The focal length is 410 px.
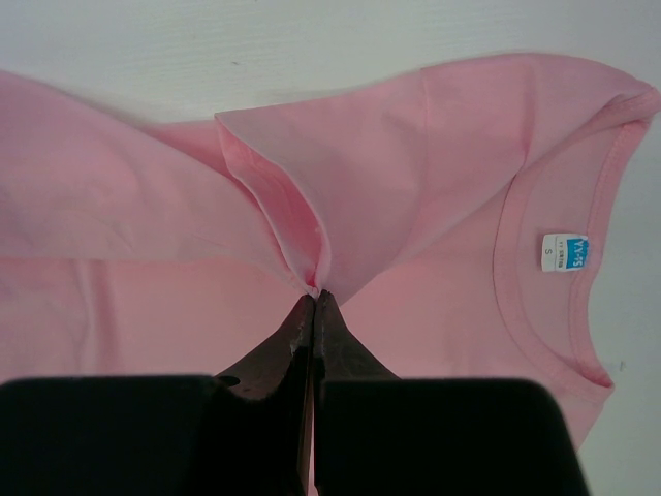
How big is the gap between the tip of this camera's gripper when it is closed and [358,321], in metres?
0.146

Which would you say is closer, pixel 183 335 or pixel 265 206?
pixel 265 206

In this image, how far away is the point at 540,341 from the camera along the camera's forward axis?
278 mm

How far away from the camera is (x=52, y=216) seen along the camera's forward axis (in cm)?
28.6

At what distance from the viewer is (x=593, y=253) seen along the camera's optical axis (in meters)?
0.265

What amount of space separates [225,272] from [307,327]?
0.656 ft

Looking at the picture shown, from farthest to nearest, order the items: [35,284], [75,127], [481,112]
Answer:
[35,284], [75,127], [481,112]

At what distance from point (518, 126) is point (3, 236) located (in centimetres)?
36.0

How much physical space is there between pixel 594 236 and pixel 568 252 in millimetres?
19

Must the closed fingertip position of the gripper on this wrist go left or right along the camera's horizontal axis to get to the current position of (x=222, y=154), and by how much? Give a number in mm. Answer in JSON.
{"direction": "left", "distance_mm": 68}

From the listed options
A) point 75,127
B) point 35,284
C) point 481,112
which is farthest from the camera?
point 35,284

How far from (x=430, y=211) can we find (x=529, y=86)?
0.314 ft

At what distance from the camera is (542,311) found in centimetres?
27.4

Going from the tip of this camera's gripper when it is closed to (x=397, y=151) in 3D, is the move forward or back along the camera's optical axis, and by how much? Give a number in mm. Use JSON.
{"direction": "forward", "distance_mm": 107}

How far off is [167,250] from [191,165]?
0.063 m

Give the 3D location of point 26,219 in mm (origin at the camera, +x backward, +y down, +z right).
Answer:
(-288, -22, -218)

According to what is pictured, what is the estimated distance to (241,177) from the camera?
0.853 ft

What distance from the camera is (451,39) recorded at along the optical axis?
0.830 feet

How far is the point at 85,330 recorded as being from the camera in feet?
1.033

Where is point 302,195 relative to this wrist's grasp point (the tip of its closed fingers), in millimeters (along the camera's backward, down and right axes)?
(-96, -52, -13)

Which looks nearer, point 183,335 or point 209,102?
point 209,102

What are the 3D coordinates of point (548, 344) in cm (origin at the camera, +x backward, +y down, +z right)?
(-27.8, 6.4, 14.8)

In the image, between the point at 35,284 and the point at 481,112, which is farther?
the point at 35,284

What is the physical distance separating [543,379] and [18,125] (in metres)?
0.407

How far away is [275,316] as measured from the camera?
29.7 centimetres

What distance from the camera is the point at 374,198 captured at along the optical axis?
255mm

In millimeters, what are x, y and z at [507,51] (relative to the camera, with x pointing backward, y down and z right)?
(-251, -124, 109)
